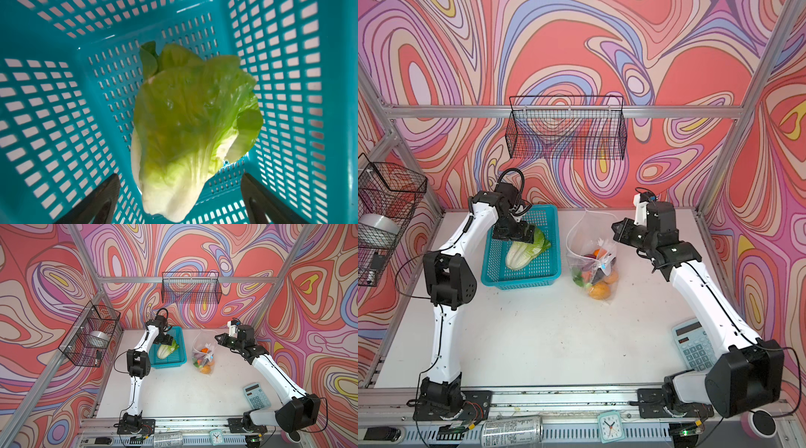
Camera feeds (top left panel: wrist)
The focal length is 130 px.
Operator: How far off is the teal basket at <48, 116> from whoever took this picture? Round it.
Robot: ~12 centimetres.
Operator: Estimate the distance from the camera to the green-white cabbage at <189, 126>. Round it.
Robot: ~9 centimetres.
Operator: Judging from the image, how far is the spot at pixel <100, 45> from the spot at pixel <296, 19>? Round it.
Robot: ~20 centimetres.
